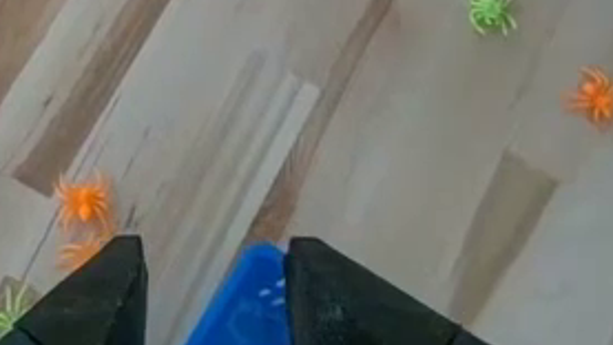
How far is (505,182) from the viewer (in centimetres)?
37.9

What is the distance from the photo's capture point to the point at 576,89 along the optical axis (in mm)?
399

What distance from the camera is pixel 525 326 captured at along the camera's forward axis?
368 mm

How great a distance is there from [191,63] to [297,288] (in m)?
0.265

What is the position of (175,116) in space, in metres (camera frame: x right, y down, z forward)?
(-0.064, -0.027, 0.342)

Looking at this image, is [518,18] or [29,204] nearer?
[29,204]

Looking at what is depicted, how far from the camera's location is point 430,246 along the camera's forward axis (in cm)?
36.3

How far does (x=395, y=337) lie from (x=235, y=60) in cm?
29.1

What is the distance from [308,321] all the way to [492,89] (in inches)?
12.26

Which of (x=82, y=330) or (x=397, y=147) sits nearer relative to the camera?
(x=82, y=330)

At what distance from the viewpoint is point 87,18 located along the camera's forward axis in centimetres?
33.9

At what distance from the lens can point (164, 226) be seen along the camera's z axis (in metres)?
0.331

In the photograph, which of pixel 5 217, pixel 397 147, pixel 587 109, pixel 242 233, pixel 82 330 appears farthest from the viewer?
pixel 587 109

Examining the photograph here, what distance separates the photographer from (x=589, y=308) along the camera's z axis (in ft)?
1.242

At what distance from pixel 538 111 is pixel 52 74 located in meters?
0.245

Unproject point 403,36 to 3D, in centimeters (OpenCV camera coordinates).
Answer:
(4.7, -6.9, 38.0)

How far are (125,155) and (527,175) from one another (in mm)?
199

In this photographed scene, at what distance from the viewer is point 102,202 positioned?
0.325m

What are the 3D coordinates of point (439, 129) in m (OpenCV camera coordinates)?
(0.063, -0.022, 0.376)

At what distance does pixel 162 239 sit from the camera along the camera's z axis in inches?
12.98

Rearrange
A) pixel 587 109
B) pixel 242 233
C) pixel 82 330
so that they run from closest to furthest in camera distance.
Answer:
pixel 82 330, pixel 242 233, pixel 587 109

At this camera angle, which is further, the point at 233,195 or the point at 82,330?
the point at 233,195

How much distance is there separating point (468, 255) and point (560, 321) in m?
0.053
